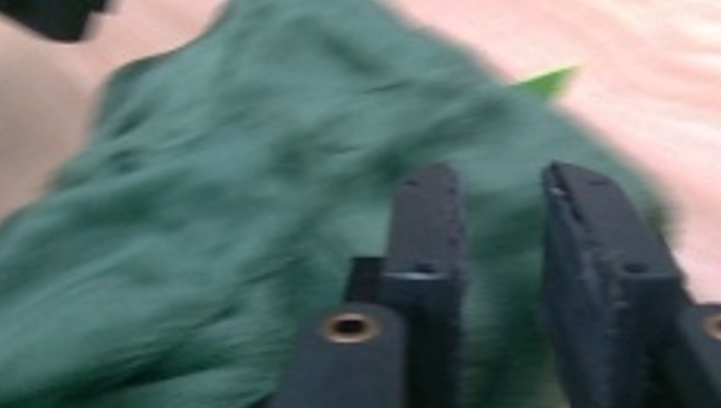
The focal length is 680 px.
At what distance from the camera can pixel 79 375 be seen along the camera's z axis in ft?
0.476

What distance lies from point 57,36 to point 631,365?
0.183 metres

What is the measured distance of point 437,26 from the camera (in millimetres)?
254

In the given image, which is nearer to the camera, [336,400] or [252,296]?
[336,400]

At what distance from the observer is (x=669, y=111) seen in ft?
0.645

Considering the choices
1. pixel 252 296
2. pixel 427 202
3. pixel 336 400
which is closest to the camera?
pixel 336 400

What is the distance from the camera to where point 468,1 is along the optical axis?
0.256 metres

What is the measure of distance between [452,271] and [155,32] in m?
0.271

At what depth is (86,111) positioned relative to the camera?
0.294m

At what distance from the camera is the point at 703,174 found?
7.12 inches

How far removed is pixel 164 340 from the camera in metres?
0.147

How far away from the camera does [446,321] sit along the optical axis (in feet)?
0.239

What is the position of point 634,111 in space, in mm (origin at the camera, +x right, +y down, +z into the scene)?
(85, -29, 201)

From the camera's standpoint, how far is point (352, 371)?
0.063m

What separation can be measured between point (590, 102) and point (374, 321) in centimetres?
16.3

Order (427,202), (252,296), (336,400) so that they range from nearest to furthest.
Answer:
(336,400)
(427,202)
(252,296)

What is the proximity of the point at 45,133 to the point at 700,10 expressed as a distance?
25.7 centimetres

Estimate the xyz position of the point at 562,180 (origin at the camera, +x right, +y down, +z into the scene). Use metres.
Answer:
(0.028, -0.003, 0.093)

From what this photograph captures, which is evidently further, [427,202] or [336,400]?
[427,202]

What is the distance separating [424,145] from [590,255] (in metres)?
0.071

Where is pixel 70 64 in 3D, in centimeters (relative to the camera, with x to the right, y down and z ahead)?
(-12.8, -6.3, 31.9)
